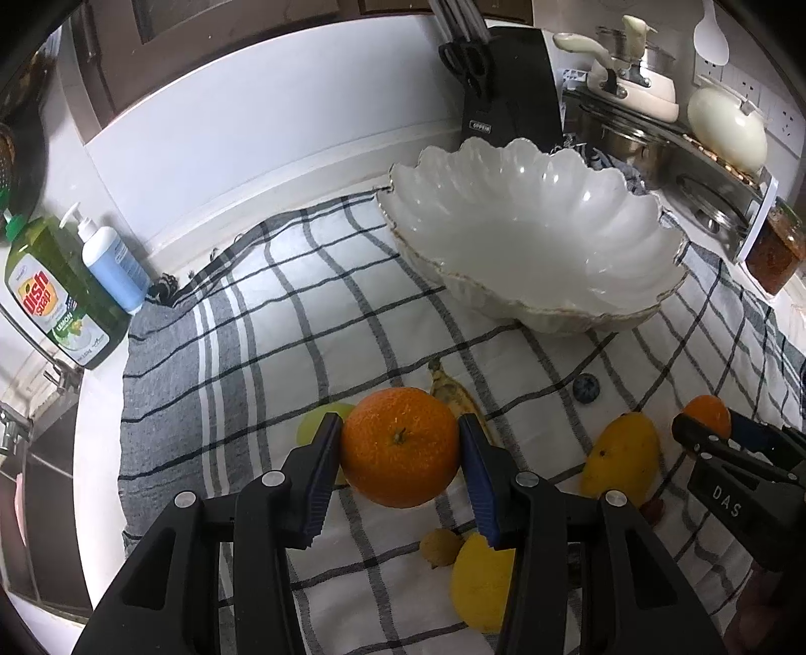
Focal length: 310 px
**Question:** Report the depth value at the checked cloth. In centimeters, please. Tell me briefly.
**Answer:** About 26.9cm.

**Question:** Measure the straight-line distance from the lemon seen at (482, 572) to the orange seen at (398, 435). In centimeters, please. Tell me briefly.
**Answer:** 8.3cm or so.

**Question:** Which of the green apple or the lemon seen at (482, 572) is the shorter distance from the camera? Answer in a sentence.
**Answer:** The lemon is closer.

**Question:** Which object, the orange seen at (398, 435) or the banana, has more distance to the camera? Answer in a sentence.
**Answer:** The banana is more distant.

